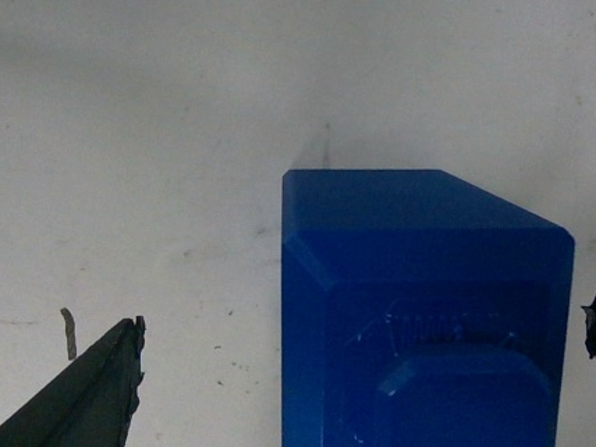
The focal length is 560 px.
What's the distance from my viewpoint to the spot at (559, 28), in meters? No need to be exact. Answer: 0.15 m
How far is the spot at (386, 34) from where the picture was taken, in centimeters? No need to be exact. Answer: 14 cm
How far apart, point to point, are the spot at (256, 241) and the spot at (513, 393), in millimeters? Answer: 92 mm
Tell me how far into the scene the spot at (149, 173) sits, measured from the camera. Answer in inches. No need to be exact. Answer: 6 in
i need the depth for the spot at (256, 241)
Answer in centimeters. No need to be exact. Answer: 15 cm
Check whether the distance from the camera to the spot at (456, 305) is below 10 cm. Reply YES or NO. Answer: YES
